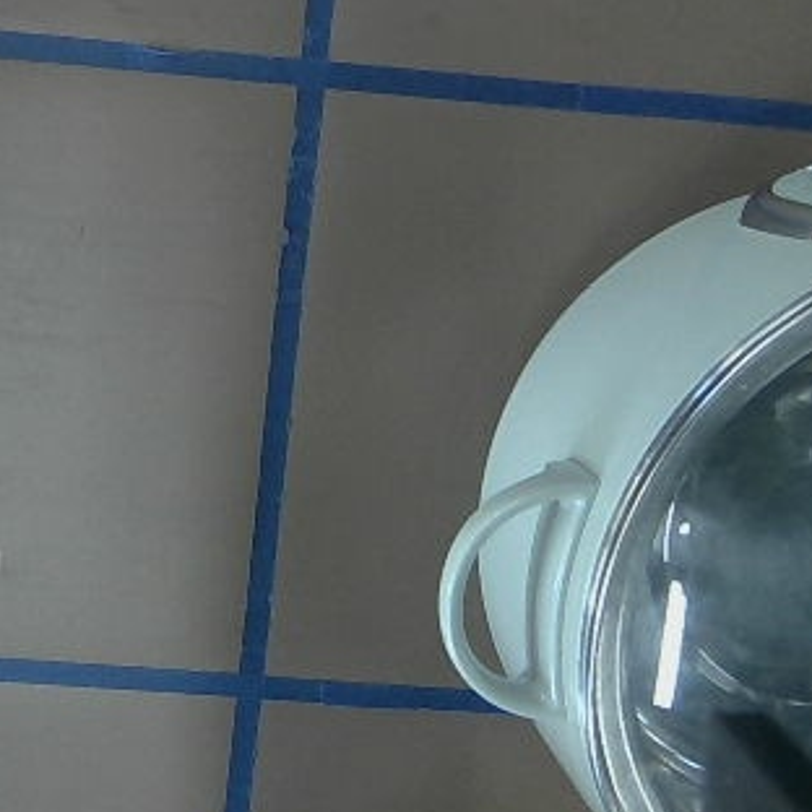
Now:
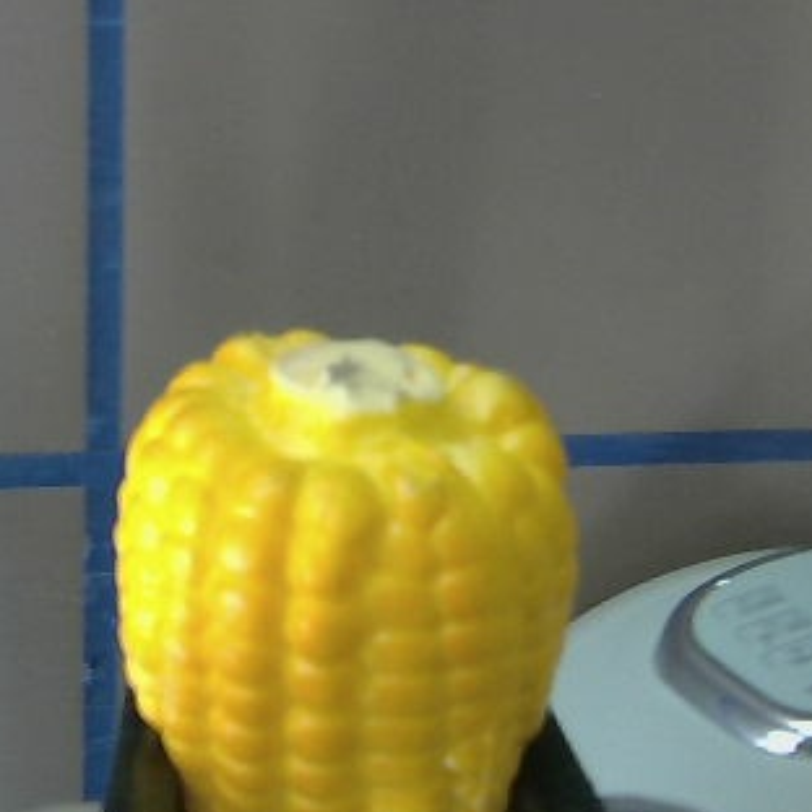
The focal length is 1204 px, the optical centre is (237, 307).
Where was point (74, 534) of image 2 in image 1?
[286, 124]
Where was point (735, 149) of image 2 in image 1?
out of view
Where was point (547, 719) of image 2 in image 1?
on the gripper
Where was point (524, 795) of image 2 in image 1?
on the gripper
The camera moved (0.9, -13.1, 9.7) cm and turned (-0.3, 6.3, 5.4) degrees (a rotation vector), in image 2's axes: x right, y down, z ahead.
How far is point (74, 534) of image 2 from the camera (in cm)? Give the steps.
Same point in image 1: (286, 124)
Lens distortion: small
Without the rotation = (286, 124) rotated by (0.3, -6.3, -5.4) degrees = (136, 120)
Parallax in y = 120 − 534 = -414 px
Pixels from centre = 120 − 307 = -187 px
Depth = (focal length × move down − pixels from centre × move ahead) / parallax = (1204 × (-13.1) − (-187) × 9.7) / (-414) = (-15772.4 − (-1813.9)) / (-414) = -13958.5 / (-414) = 33.7 cm
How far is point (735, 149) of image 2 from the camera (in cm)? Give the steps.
Same point in image 1: out of view, so can't triangulate
Estimated depth ≈ 34.2 cm
